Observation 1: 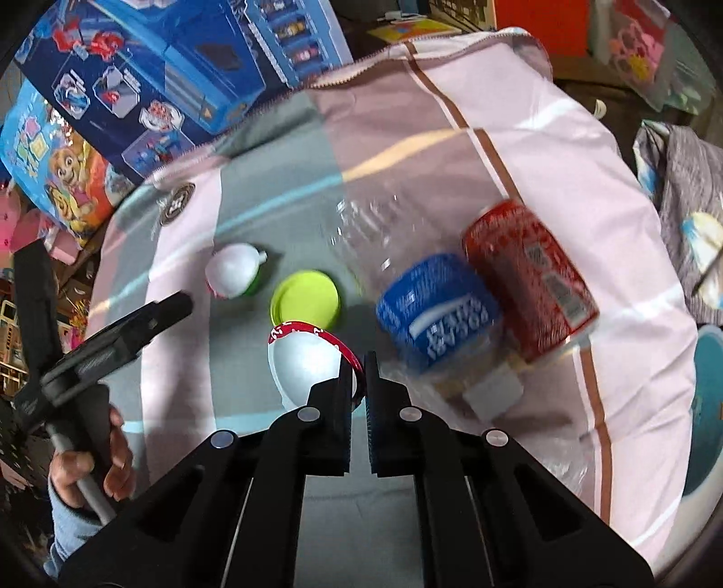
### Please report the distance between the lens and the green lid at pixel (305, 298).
21.7 centimeters.

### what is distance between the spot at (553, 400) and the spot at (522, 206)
12.7 centimeters.

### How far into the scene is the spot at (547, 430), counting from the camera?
13.4 centimeters.

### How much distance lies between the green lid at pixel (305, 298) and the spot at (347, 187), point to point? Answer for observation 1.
11.5 centimeters.

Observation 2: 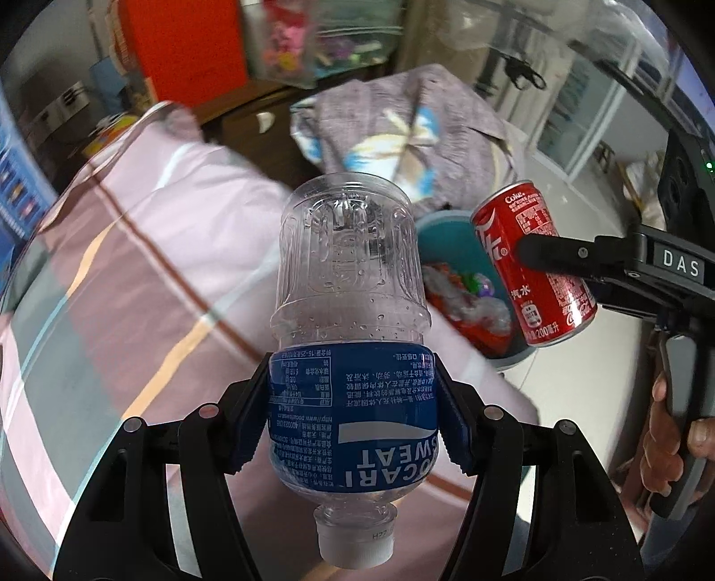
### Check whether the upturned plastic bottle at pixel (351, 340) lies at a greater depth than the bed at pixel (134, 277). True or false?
False.

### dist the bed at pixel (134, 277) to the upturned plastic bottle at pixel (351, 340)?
27.6 centimeters.

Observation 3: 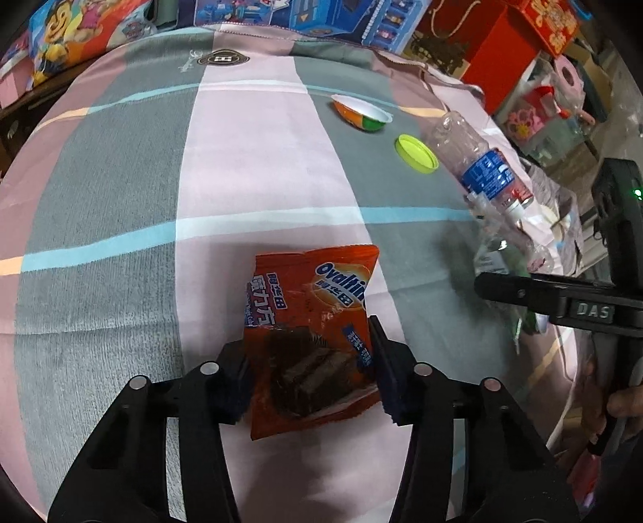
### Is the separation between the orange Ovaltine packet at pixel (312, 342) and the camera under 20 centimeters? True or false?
True.

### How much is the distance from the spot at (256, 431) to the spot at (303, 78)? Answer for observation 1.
38.6 centimeters.

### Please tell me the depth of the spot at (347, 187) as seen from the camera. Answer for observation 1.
25.2 centimeters.

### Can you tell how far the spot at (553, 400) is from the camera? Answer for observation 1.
14.0 centimeters.

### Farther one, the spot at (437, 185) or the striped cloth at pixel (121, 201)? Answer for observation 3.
The spot at (437, 185).

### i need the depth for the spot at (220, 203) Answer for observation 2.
24.2 centimeters.

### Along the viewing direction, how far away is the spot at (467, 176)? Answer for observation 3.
24.4 centimeters.

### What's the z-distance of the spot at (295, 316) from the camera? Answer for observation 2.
9.0 centimeters.

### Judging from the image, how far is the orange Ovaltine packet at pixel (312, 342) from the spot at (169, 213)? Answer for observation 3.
12.4 centimeters.

